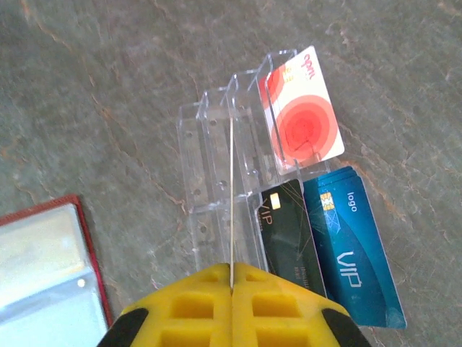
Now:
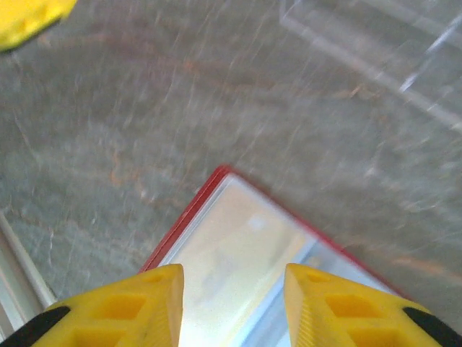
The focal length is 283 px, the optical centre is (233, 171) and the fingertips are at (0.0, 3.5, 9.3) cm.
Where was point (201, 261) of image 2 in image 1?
[18, 244]
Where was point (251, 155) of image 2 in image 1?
[97, 199]
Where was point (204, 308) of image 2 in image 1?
[1, 272]
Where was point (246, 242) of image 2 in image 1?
[52, 249]
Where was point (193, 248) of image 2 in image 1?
[20, 233]
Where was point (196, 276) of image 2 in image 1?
[8, 251]
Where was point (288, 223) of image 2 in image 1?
[83, 253]
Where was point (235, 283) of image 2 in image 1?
[29, 268]
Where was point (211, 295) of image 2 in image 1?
[10, 267]
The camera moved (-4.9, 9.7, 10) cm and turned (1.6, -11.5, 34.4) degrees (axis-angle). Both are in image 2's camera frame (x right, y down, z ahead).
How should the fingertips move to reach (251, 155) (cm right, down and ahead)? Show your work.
Same point in image 1: (97, 199)
Lens distortion: small
With the camera's turn undone = (97, 199) rotated by (-1.6, 11.5, -34.4) degrees = (196, 257)
Shift in y = 257 - 155 = 102 px
Pixels from centre = 257 - 171 = 86 px
Depth = (focal length * move down - pixels from centre * move ahead) / shift = (283 * 9.7 - 86 * 10) / 102 = (2745.1 - 860) / 102 = 1885.1 / 102 = 18.5 cm
Right of the camera = (x - centre x) * depth / focal length = (251 - 233) * 18.5 / 283 = 1.2 cm
Down from the camera = (y - centre y) * depth / focal length = (155 - 171) * 18.5 / 283 = -1.0 cm
From the fingertips = (right, down, depth) - fingertips = (1.2, -1.0, 18.5) - (0.0, 3.5, 9.3) = (1.2, -4.5, 9.2) cm
Would closing now pinch that exact spot? no
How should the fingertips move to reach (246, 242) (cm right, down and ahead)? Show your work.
Same point in image 1: (52, 249)
Lens distortion: small
With the camera's turn undone = (52, 249) rotated by (-1.6, 11.5, -34.4) degrees = (189, 318)
Shift in y = 318 - 242 = 76 px
Pixels from centre = 318 - 171 = 147 px
Depth = (focal length * move down - pixels from centre * move ahead) / shift = (283 * 9.7 - 147 * 10) / 76 = (2745.1 - 1470) / 76 = 1275.1 / 76 = 16.8 cm
Right of the camera = (x - centre x) * depth / focal length = (246 - 233) * 16.8 / 283 = 0.8 cm
Down from the camera = (y - centre y) * depth / focal length = (242 - 171) * 16.8 / 283 = 4.2 cm
From the fingertips = (right, down, depth) - fingertips = (0.8, 4.2, 16.8) - (0.0, 3.5, 9.3) = (0.8, 0.7, 7.5) cm
Would closing now pinch that exact spot? no
